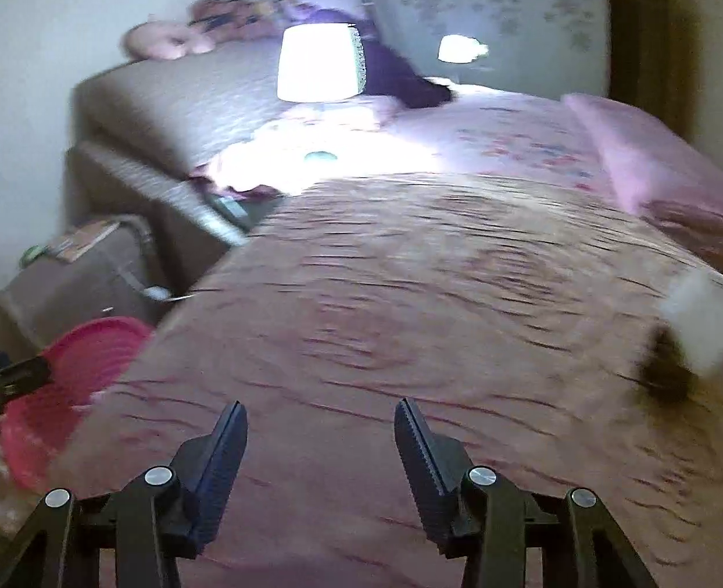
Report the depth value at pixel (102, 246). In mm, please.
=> ~760 mm
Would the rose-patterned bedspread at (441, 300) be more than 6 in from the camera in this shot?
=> Yes
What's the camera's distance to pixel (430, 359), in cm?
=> ~19.2 cm
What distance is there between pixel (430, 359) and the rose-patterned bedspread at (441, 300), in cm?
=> ~4.9 cm
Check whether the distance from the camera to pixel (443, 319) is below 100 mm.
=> No
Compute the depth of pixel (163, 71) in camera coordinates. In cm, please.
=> ~86.4 cm
